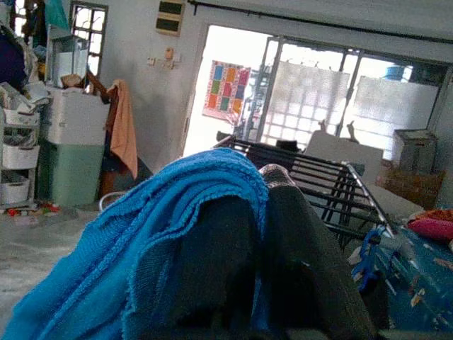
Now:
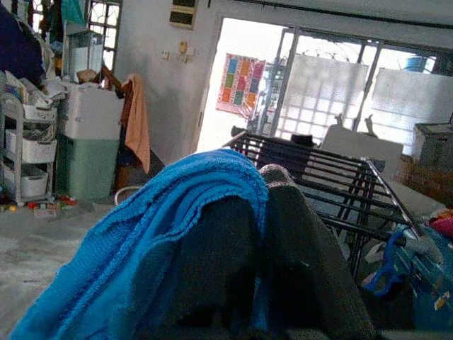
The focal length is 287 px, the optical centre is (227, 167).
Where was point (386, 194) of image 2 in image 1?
[364, 196]
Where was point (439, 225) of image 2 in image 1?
[415, 226]
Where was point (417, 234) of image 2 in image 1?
[391, 232]
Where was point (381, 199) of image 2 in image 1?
[361, 201]
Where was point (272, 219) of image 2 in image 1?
on the gripper
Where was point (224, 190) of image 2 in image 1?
moved
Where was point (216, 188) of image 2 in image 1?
moved
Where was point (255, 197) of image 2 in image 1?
on the gripper
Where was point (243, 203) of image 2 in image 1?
on the gripper
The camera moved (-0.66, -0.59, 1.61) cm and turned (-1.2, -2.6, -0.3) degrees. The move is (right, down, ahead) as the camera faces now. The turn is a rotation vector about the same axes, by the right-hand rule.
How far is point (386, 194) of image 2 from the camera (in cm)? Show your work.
In image 1: (364, 196)
Lens distortion: small
Without the rotation = (364, 196) rotated by (1.2, 2.6, 0.3) degrees = (380, 191)
Shift in x = 380 − 386 = -6 px, too small to triangulate
Estimated depth ≈ 81.8 cm
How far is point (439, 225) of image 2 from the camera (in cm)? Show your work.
In image 1: (415, 226)
Lens distortion: small
Without the rotation = (415, 226) rotated by (1.2, 2.6, 0.3) degrees = (433, 223)
Shift in x = 433 − 439 = -6 px, too small to triangulate
Estimated depth ≈ 111.0 cm
